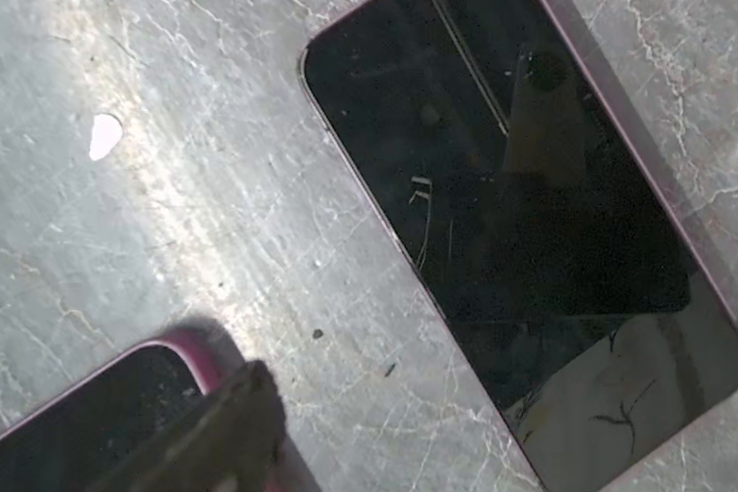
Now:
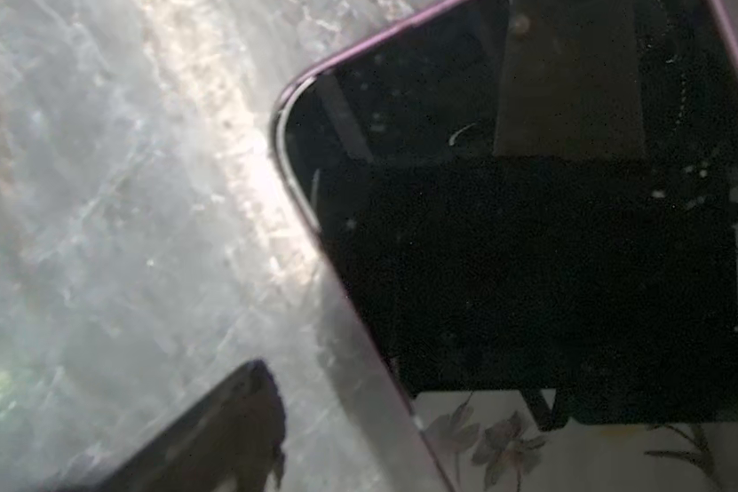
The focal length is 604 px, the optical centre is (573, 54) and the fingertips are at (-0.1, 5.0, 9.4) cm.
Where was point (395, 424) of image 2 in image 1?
[378, 253]
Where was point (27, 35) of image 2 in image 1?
[149, 44]
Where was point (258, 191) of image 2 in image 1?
[287, 113]
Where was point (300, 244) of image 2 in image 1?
[312, 140]
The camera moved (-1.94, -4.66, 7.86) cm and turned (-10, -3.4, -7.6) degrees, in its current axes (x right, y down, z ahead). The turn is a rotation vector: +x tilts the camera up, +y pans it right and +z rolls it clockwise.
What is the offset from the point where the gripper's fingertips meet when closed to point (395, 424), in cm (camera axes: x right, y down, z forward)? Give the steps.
Same point in image 1: (378, 253)
Lens distortion: small
Corrected for the turn = (378, 253) rotated by (10, 3.4, 7.6) degrees = (407, 116)
Parallax in y = 116 − 424 = -308 px
Pixels from centre = 116 − 54 = 62 px
Depth = (focal length × move down − pixels from centre × move ahead) / parallax = (604 × (-4.66) − 62 × 7.86) / (-308) = (-2814.64 − 487.32) / (-308) = -3301.96 / (-308) = 10.7 cm
Right of the camera ≈ -3.2 cm
Down from the camera ≈ 6.2 cm
Offset = (right, down, depth) − fingertips = (-3.2, 6.2, 10.7) − (-0.1, 5.0, 9.4) = (-3.1, 1.2, 1.3) cm
Would the fingertips close on that exact spot? maybe
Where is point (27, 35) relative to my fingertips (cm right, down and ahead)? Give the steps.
Same point in image 1: (149, 44)
Lens distortion: small
Corrected for the turn = (149, 44) rotated by (10, 3.4, 7.6) degrees = (202, -114)
Parallax in x = 202 − 27 = 175 px
Pixels from centre = 202 − 573 = -371 px
Depth = (focal length × move right − pixels from centre × move ahead) / parallax = (604 × (-1.94) − (-371) × 7.86) / 175 = (-1171.76 − (-2916.06)) / 175 = 1744.3 / 175 = 10.0 cm
Right of the camera = (x − centre x) × depth / focal length = (27 − 573) × 10.0 / 604 = -9.0 cm
Down from the camera = (y − centre y) × depth / focal length = (35 − 54) × 10.0 / 604 = -0.3 cm
Offset = (right, down, depth) − fingertips = (-9.0, -0.3, 10.0) − (-0.1, 5.0, 9.4) = (-8.9, -5.3, 0.6) cm
Would the fingertips close on that exact spot? no
